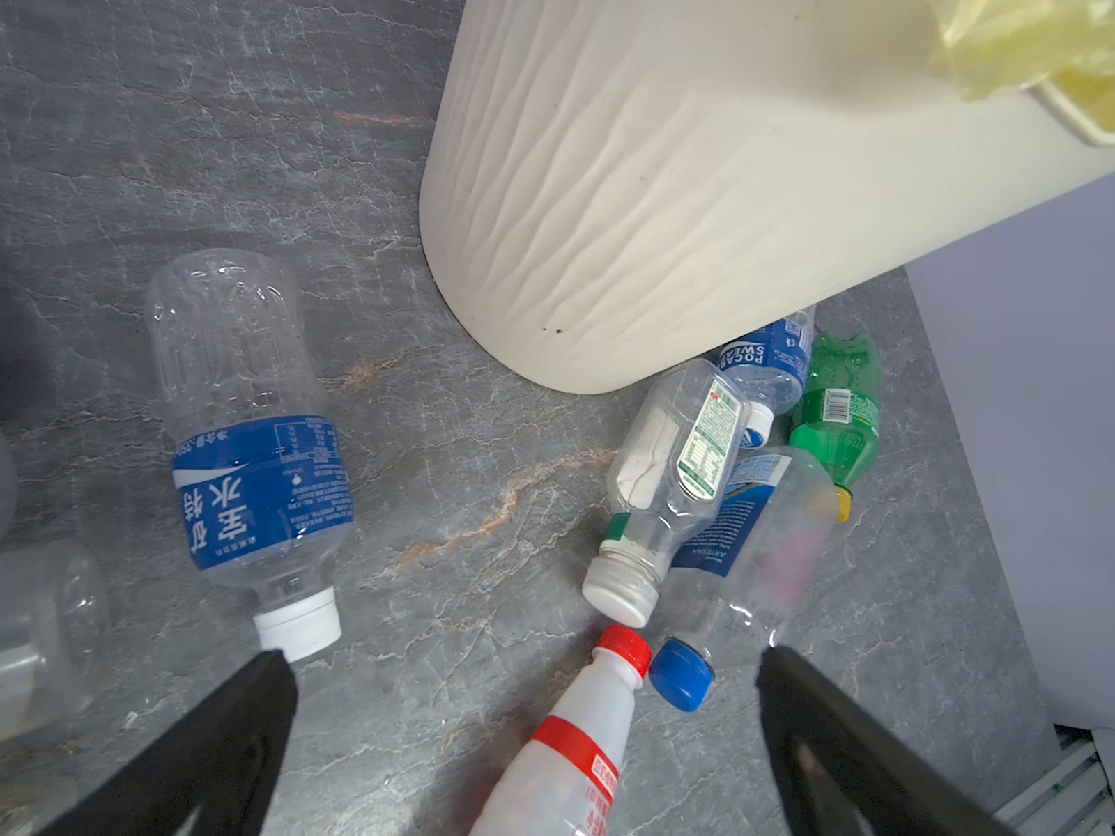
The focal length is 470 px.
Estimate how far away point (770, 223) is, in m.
0.16
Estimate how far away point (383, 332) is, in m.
0.28
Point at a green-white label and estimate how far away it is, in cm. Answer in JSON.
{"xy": [713, 439], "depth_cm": 29.5}
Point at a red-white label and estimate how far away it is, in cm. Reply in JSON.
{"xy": [559, 736], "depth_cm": 23.3}
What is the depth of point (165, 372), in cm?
19.0
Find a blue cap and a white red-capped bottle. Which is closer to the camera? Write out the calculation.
Blue cap: at (681, 674), depth ≈ 26.2 cm
White red-capped bottle: at (550, 796), depth ≈ 21.3 cm
Comparison: 21.3 < 26.2
Closer: white red-capped bottle
